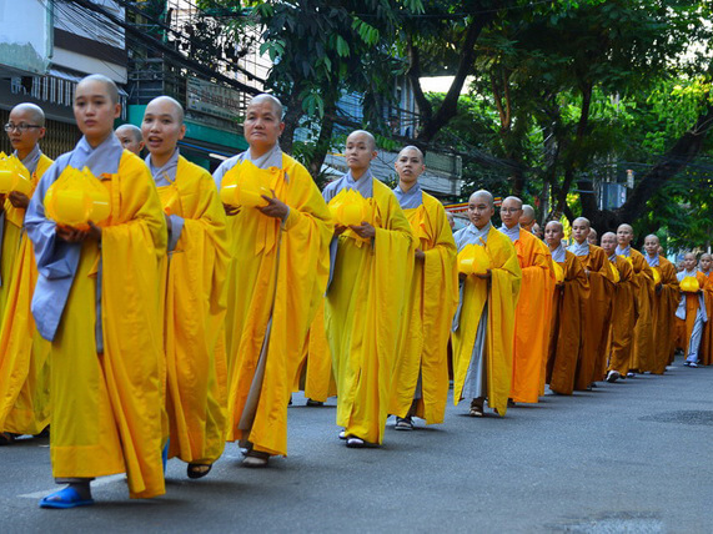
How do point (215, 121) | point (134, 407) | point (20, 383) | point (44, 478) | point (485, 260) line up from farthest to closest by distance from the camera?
point (215, 121), point (485, 260), point (20, 383), point (44, 478), point (134, 407)

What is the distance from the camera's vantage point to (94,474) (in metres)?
4.53

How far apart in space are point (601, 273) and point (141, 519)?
30.8 ft

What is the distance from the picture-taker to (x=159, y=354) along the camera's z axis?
4.86 metres

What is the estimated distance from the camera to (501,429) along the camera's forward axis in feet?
27.8

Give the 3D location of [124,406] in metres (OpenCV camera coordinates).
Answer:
(-0.90, 0.54, 4.64)

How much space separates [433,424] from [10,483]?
377 centimetres

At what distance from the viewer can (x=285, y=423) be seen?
5989 mm

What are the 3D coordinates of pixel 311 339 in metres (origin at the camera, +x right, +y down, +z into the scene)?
(-0.34, 0.56, 9.13)

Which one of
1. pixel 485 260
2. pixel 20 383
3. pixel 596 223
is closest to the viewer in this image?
pixel 20 383

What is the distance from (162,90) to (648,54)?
8.02 metres

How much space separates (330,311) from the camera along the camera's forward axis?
23.8ft

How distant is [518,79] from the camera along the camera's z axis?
2065cm

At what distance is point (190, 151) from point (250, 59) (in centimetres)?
286

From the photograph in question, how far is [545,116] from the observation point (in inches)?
861

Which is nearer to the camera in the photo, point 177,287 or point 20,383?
point 177,287

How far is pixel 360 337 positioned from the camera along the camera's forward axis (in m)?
7.04

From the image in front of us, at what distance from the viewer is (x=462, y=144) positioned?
23.4 meters

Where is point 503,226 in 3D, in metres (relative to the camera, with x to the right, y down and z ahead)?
(1.34, -0.37, 10.81)

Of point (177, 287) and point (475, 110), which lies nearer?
point (177, 287)

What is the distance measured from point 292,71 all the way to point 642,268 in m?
5.43

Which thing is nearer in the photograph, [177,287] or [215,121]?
[177,287]

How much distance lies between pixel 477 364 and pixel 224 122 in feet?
41.4
